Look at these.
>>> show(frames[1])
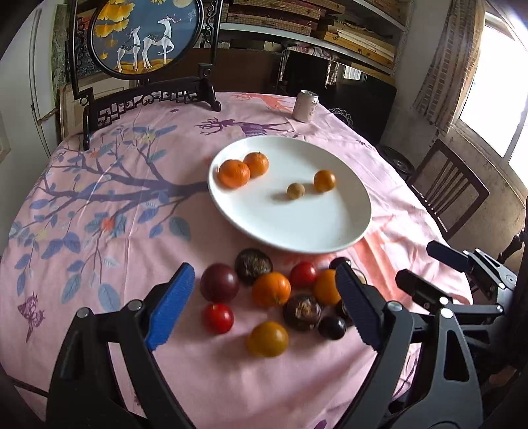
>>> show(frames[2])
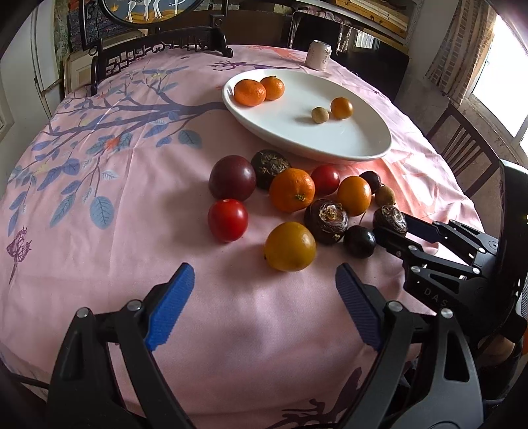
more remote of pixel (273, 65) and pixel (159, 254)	Pixel (273, 65).
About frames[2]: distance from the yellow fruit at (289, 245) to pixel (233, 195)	59 millimetres.
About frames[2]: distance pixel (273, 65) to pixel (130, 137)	401 millimetres.
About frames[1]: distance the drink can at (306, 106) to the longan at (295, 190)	348 millimetres.
